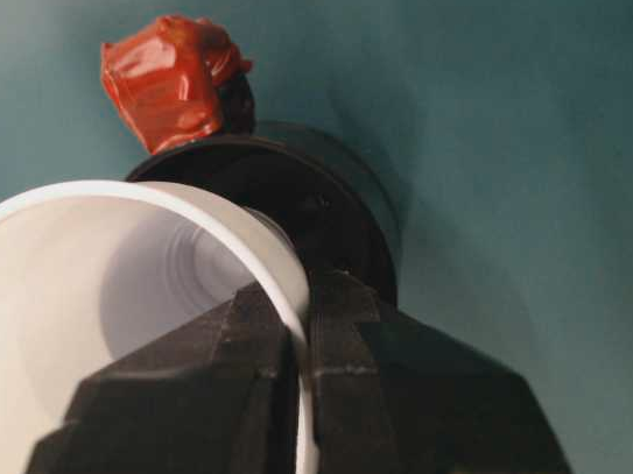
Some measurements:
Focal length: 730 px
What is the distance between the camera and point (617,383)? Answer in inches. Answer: Roughly 8.9 inches.
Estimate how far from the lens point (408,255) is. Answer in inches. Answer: Roughly 8.8 inches.
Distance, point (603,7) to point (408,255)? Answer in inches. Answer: Roughly 3.5 inches.
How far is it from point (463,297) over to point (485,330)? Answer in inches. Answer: Roughly 0.5 inches.
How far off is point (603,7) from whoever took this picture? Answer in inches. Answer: Roughly 8.0 inches.
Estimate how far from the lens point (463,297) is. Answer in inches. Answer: Roughly 8.9 inches.
